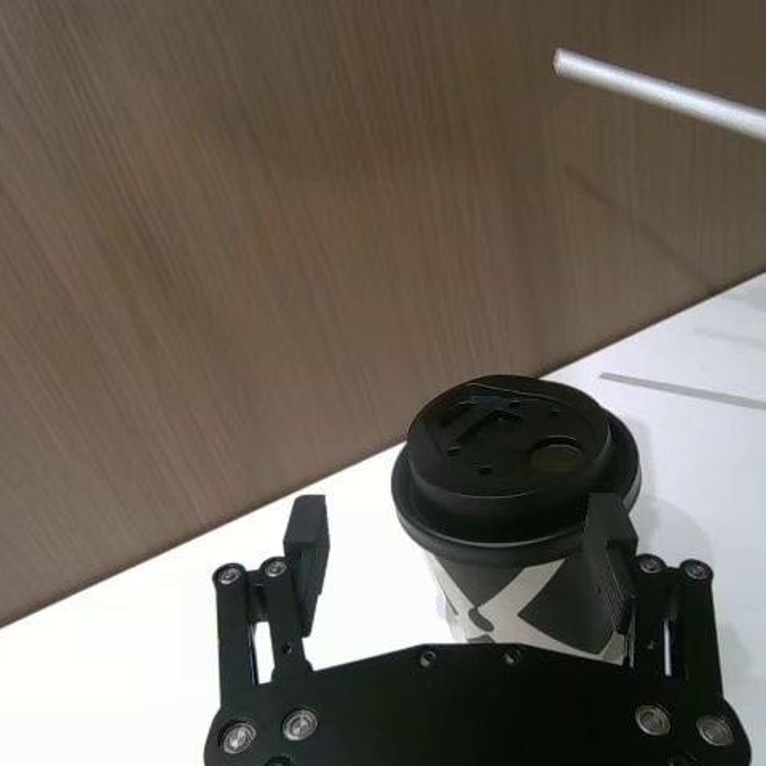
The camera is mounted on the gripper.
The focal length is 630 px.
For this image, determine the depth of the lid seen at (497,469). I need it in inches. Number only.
7.9
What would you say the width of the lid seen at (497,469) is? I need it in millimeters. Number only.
85
